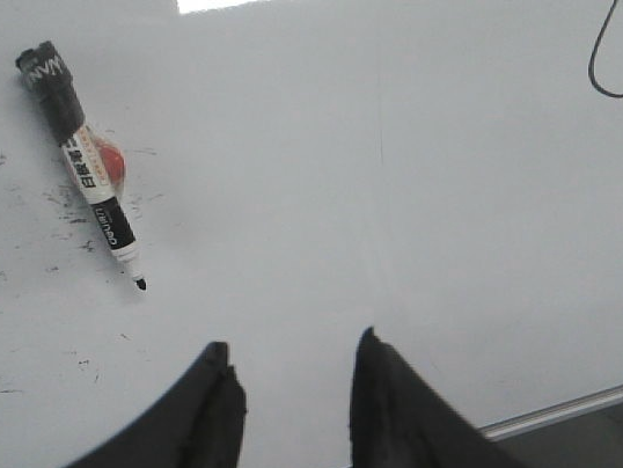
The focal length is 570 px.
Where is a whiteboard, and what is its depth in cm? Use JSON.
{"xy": [411, 168], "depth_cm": 37.3}
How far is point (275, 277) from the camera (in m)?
0.375
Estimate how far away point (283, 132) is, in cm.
34.3
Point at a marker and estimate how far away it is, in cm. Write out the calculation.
Position in the image: (46, 75)
Opposite edges: (33, 49), (139, 264)
Apparent span = sqrt((139 - 33)**2 + (264 - 49)**2) = 240 px
True span ~ 12.2 cm
Depth = focal length * true span / apparent span = 570 * 12.2 / 240 = 29.0 cm
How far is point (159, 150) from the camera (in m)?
0.329
